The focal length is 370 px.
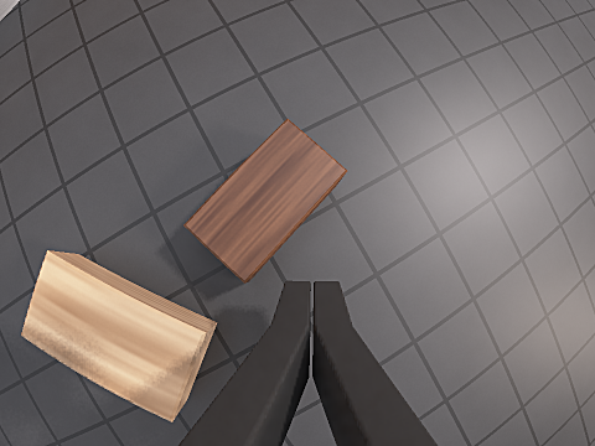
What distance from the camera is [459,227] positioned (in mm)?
163

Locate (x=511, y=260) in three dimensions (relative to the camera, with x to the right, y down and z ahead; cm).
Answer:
(10.7, 1.9, 16.2)

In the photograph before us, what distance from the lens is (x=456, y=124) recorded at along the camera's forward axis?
0.17m

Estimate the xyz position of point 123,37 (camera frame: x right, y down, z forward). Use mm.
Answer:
(-93, -99, 164)

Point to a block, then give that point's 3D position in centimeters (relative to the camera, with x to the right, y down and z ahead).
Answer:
[265,201], at (-1.1, -0.8, 13.0)

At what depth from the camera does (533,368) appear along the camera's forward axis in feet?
0.51

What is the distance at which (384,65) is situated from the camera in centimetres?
17.1

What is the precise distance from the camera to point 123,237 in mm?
151

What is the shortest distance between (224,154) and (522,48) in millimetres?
191

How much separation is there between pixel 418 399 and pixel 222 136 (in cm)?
15.0

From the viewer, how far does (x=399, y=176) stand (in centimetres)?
16.4

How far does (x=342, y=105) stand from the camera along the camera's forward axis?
16.6 cm

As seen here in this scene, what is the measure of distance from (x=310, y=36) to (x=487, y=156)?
0.11 metres

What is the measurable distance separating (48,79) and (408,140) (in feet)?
0.63

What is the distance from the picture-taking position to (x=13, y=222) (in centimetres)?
14.7
